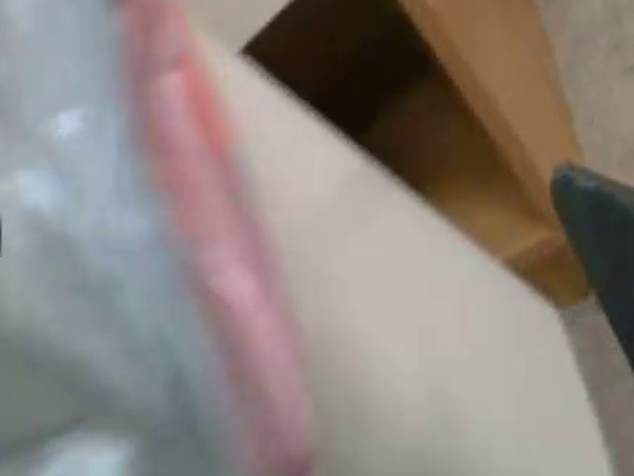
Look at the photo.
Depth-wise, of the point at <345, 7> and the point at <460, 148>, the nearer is the point at <460, 148>.
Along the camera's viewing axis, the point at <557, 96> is 0.616 metres out.
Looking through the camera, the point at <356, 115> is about 0.701 metres away.
